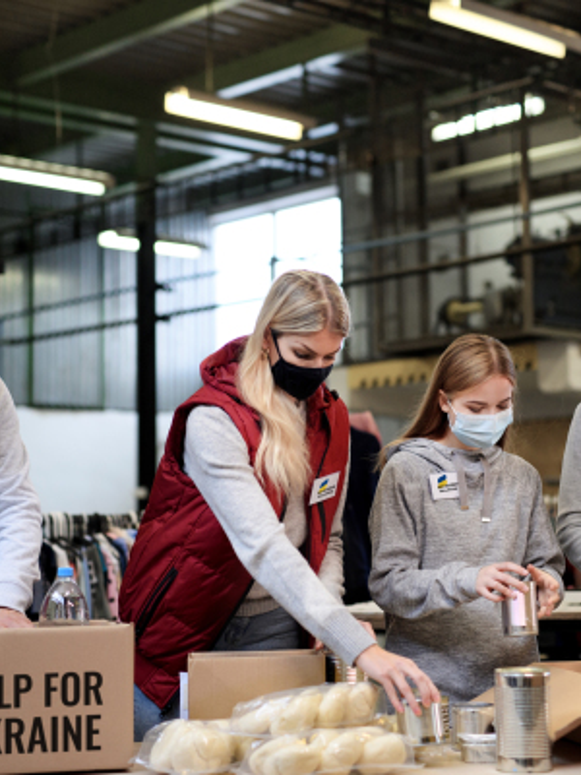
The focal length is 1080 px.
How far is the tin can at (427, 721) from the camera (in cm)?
165.1
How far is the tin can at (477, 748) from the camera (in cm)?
162.9
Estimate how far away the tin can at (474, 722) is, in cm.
168.8
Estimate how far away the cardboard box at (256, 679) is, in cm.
169.0
